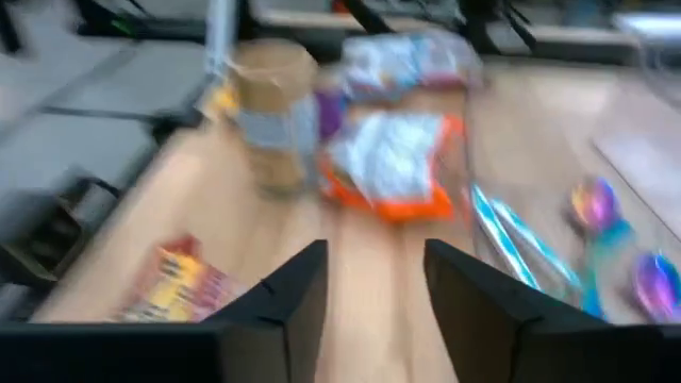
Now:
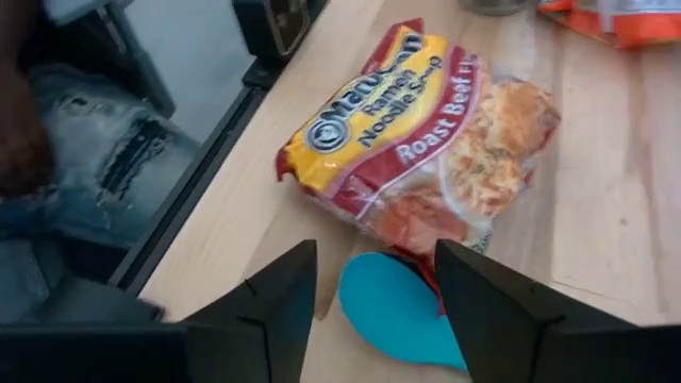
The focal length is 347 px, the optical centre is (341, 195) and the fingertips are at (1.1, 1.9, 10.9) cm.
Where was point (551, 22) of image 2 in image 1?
[333, 205]
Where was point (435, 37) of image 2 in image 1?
[191, 261]
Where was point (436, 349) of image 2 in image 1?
out of view
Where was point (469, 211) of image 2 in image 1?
out of view
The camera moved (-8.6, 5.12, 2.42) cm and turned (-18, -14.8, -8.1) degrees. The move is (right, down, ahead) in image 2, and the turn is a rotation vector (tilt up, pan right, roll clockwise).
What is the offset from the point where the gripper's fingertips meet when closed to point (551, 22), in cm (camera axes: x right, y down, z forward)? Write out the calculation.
In image 1: (333, 205)
Lens distortion: small
Corrected for the turn = (333, 205) rotated by (18, 14.8, 8.1) degrees = (433, 97)
Disparity in x = 433 - 551 = -118 px
Pixels from centre = 433 - 341 = 92 px
Depth = (focal length · move right - pixels from centre · move ahead) / disparity = (347 · (-8.6) - 92 · 2.42) / (-118) = (-2984.2 - 222.64) / (-118) = -3206.84 / (-118) = 27.2 cm
Right of the camera ≈ 16.7 cm
Down from the camera ≈ -13.7 cm
From the fingertips = (right, down, depth) - fingertips = (16.7, -13.7, 27.2) - (1.1, 1.9, 10.9) = (15.6, -15.6, 16.3) cm
Would the fingertips close on that exact spot? no
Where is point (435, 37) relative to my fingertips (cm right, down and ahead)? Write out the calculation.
In image 1: (191, 261)
Lens distortion: small
Corrected for the turn = (191, 261) rotated by (18, 14.8, 8.1) degrees = (290, 136)
Disparity in x = 290 - 435 = -145 px
Pixels from centre = 290 - 341 = -51 px
Depth = (focal length · move right - pixels from centre · move ahead) / disparity = (347 · (-8.6) - (-51) · 2.42) / (-145) = (-2984.2 - (-123.42)) / (-145) = -2860.78 / (-145) = 19.7 cm
Right of the camera = (x - centre x) · depth / focal length = (435 - 341) · 19.7 / 347 = 5.3 cm
Down from the camera = (y - centre y) · depth / focal length = (37 - 195) · 19.7 / 347 = -9.0 cm
From the fingertips = (right, down, depth) - fingertips = (5.3, -9.0, 19.7) - (1.1, 1.9, 10.9) = (4.2, -10.9, 8.8) cm
Would the fingertips close on that exact spot? no
